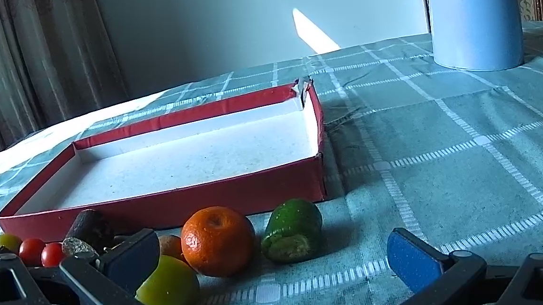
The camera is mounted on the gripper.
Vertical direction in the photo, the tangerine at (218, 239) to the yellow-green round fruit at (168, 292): down.
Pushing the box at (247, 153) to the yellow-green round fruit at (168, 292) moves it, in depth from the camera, closer
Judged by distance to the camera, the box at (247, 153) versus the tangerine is farther.
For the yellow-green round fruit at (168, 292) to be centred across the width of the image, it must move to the right.
